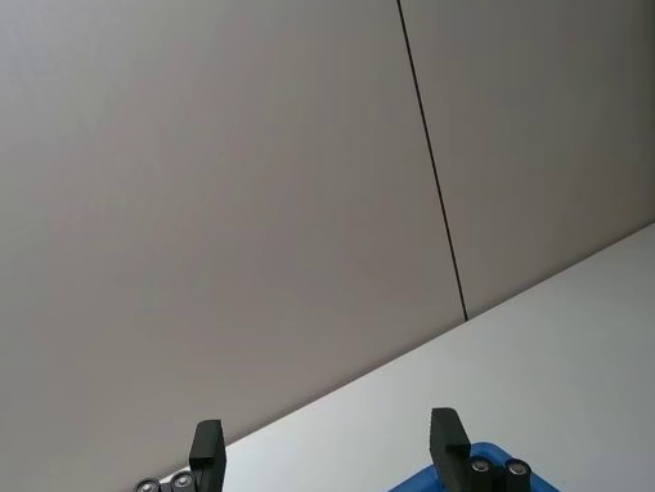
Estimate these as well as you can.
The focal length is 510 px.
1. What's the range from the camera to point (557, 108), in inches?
28.2
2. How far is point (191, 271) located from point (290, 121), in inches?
7.6
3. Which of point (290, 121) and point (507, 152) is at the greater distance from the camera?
point (507, 152)
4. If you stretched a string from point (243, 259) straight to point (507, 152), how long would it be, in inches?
15.2
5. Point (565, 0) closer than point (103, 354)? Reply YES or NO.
NO
